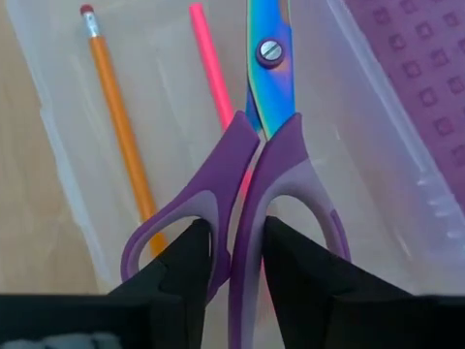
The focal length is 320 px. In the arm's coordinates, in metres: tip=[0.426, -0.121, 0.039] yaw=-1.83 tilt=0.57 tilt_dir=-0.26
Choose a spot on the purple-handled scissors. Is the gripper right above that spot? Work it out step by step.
Purple-handled scissors: at (282, 153)
Spot straight below the gripper: (234, 229)
Gap right in the picture ≈ 0.014 m
Gap up in the picture ≈ 0.022 m
Picture right, in the arm's axes = (cos(yaw), sin(yaw)) = (cos(-1.83), sin(-1.83)) = (-0.256, -0.967)
Picture up, in the arm's axes = (-sin(yaw), cos(yaw)) = (0.967, -0.256)
Move = gap right * picture right + gap up * picture up = 0.014 * (-0.256, -0.967) + 0.022 * (0.967, -0.256) = (0.018, -0.019) m
New position = tip + move = (0.426, -0.121) + (0.018, -0.019) = (0.444, -0.140) m
Distance to move = sqrt(0.018^2 + (-0.019)^2) = 0.026 m
Lined up (within 0.02 m)? 0.026 >= 0.02, so no
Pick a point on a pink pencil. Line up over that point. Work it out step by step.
Pink pencil: at (212, 63)
Spot straight below the gripper: (234, 229)
Gap right in the picture ≈ -0.007 m
Gap up in the picture ≈ 0.087 m
Picture right, in the arm's axes = (cos(yaw), sin(yaw)) = (cos(-1.83), sin(-1.83)) = (-0.256, -0.967)
Picture up, in the arm's axes = (-sin(yaw), cos(yaw)) = (0.967, -0.256)
Move = gap right * picture right + gap up * picture up = -0.007 * (-0.256, -0.967) + 0.087 * (0.967, -0.256) = (0.086, -0.016) m
New position = tip + move = (0.426, -0.121) + (0.086, -0.016) = (0.512, -0.137) m
Distance to move = sqrt(0.086^2 + (-0.016)^2) = 0.087 m
Lined up to begin with (within 0.02 m)? 0.087 >= 0.02, so no
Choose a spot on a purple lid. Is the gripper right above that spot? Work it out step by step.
Purple lid: at (435, 87)
Spot straight below the gripper: (234, 229)
Gap right in the picture ≈ 0.111 m
Gap up in the picture ≈ 0.075 m
Picture right, in the arm's axes = (cos(yaw), sin(yaw)) = (cos(-1.83), sin(-1.83)) = (-0.256, -0.967)
Picture up, in the arm's axes = (-sin(yaw), cos(yaw)) = (0.967, -0.256)
Move = gap right * picture right + gap up * picture up = 0.111 * (-0.256, -0.967) + 0.075 * (0.967, -0.256) = (0.044, -0.127) m
New position = tip + move = (0.426, -0.121) + (0.044, -0.127) = (0.470, -0.248) m
Distance to move = sqrt(0.044^2 + (-0.127)^2) = 0.134 m
Lined up (within 0.02 m)? 0.134 >= 0.02, so no
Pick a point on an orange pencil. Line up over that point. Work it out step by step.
Orange pencil: at (120, 122)
Spot straight below the gripper: (234, 229)
Gap right in the picture ≈ -0.053 m
Gap up in the picture ≈ 0.054 m
Picture right, in the arm's axes = (cos(yaw), sin(yaw)) = (cos(-1.83), sin(-1.83)) = (-0.256, -0.967)
Picture up, in the arm's axes = (-sin(yaw), cos(yaw)) = (0.967, -0.256)
Move = gap right * picture right + gap up * picture up = -0.053 * (-0.256, -0.967) + 0.054 * (0.967, -0.256) = (0.066, 0.037) m
New position = tip + move = (0.426, -0.121) + (0.066, 0.037) = (0.492, -0.084) m
Distance to move = sqrt(0.066^2 + 0.037^2) = 0.076 m
Lined up to begin with (within 0.02 m)? 0.076 >= 0.02, so no
